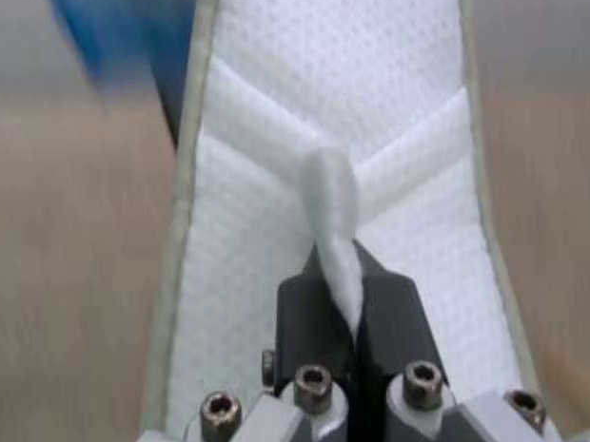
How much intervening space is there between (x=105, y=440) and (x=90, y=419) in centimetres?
2.7

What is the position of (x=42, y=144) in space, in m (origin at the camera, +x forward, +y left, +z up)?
(0.834, 0.458, 0.104)

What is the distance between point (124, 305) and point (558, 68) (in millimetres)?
1068

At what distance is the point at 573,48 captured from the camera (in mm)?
1209

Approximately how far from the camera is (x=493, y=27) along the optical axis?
132.4 cm

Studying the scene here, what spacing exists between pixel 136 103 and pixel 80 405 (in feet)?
1.949

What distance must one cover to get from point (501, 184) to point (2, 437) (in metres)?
0.728

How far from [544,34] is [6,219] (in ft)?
4.380

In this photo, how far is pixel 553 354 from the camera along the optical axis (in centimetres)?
50.4

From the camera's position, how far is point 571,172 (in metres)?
0.781

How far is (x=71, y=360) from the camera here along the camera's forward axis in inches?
19.49

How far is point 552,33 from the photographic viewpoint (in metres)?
1.292

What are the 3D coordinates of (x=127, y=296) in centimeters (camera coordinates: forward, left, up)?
(56.6, 20.9, -7.1)

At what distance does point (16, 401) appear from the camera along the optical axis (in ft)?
1.501

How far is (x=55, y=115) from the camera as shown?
0.912 m

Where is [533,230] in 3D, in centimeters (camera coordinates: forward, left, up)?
(66.5, -34.8, -1.1)

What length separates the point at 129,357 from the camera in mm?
497
